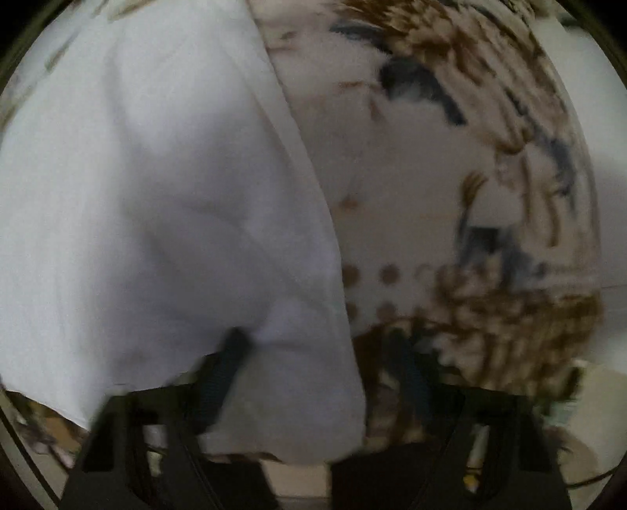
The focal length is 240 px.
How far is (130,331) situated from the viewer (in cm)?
9.9

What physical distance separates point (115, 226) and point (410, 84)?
0.635ft

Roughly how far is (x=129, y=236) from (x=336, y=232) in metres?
0.117

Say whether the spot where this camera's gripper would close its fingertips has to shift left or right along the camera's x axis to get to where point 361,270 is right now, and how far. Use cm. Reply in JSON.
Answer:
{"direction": "right", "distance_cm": 2.2}

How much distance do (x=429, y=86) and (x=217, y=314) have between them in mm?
185

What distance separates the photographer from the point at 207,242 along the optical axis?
0.103 m

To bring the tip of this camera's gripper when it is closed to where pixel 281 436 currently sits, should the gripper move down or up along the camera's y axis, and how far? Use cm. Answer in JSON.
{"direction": "down", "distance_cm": 7.1}

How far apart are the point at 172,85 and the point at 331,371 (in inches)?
7.33

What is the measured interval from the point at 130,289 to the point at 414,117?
19.5 cm

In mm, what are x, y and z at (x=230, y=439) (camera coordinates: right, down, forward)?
(-57, 114, 119)

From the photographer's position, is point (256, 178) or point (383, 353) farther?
point (383, 353)

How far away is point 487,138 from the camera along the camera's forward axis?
12.1 cm

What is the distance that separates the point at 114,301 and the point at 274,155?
0.130 meters

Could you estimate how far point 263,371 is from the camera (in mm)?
116

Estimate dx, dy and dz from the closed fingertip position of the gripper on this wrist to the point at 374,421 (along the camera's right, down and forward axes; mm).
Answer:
(39, 71, 5)

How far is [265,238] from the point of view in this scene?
0.360 feet

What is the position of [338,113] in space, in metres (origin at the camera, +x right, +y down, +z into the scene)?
(0.011, -0.079, 0.106)

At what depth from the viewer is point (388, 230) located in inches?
4.58

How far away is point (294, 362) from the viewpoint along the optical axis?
4.60 inches

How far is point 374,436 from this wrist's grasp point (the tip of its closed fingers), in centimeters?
9.8

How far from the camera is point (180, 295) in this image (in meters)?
0.104

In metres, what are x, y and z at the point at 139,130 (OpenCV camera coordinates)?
(-0.101, -0.077, 0.091)

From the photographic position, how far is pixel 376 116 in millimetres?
109
